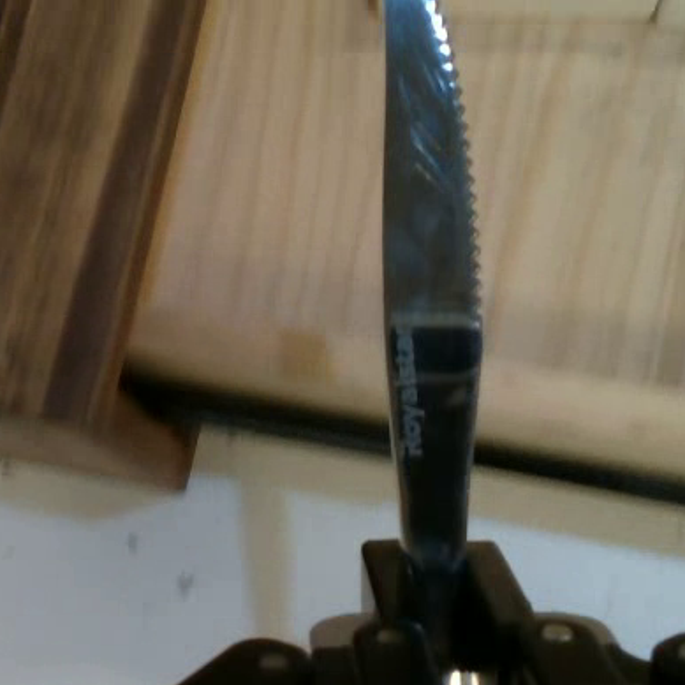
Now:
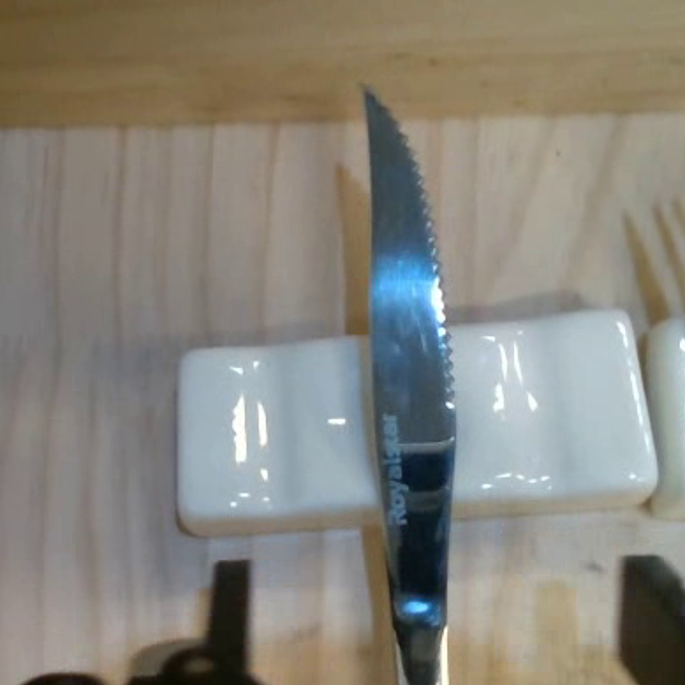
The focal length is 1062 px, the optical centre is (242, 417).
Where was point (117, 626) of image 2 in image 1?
[320, 62]
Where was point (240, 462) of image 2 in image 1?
out of view
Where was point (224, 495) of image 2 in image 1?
out of view
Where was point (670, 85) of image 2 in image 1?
out of view
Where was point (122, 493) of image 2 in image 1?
out of view
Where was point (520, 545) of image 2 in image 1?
[574, 39]
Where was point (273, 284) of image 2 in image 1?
out of view
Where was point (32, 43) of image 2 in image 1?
out of view
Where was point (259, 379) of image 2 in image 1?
out of view
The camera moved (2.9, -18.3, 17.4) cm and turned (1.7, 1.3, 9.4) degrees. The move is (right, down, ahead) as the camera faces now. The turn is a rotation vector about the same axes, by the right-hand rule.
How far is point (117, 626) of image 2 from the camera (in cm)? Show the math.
In image 1: (320, 62)
Lens distortion: small
Corrected for the turn = (320, 62) rotated by (-1.7, -1.3, -9.4) degrees = (239, 91)
Shift in y = 91 - 626 = -535 px
Pixels from centre = 91 - 417 = -326 px
Depth = (focal length * move down - pixels from centre * move ahead) / shift = (1062 * (-18.3) - (-326) * 17.4) / (-535) = (-19434.6 - (-5672.4)) / (-535) = -13762.2 / (-535) = 25.7 cm
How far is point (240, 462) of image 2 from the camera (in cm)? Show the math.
In image 1: out of view, so can't triangulate
Depth ~ 24.3 cm
